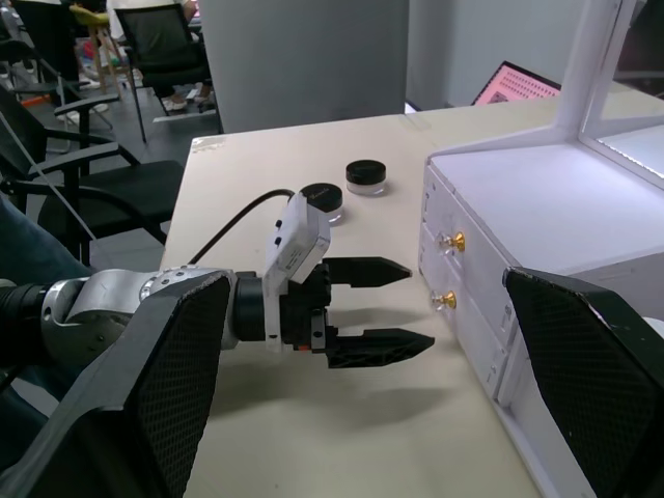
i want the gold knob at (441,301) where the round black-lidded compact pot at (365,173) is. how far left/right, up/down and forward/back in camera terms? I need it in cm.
4.5 left, 14.0 up, 20.9 forward
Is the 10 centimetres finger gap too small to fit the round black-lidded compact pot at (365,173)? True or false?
false
